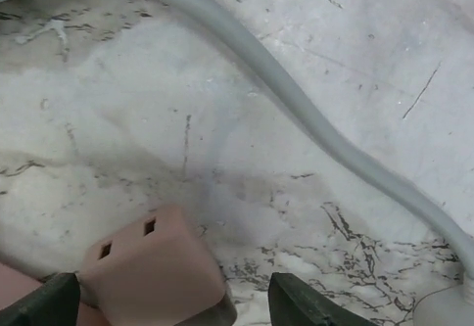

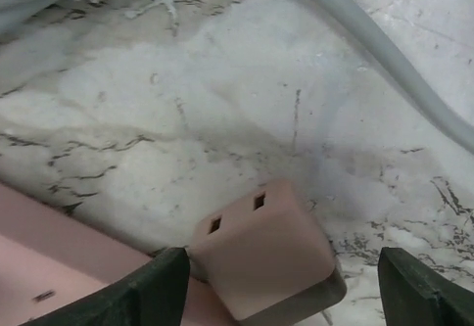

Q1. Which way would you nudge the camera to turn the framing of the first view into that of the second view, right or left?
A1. left

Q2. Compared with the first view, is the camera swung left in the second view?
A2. yes

